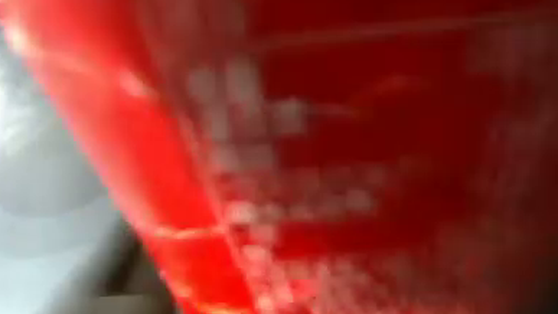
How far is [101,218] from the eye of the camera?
20.7 centimetres

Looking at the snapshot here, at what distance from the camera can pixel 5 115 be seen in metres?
0.269

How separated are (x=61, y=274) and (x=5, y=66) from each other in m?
0.167

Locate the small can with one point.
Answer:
[342,157]

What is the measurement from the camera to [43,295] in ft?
0.612

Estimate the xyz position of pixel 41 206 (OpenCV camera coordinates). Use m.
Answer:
(-0.105, 0.022, 0.220)

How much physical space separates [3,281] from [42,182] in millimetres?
52

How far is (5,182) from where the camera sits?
0.235 metres

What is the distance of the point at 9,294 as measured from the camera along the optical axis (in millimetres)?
190

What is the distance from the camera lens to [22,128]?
0.260m

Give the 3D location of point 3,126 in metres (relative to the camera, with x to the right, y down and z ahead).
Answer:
(-0.144, -0.016, 0.263)

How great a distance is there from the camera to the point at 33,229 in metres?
0.211

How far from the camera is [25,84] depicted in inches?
11.24
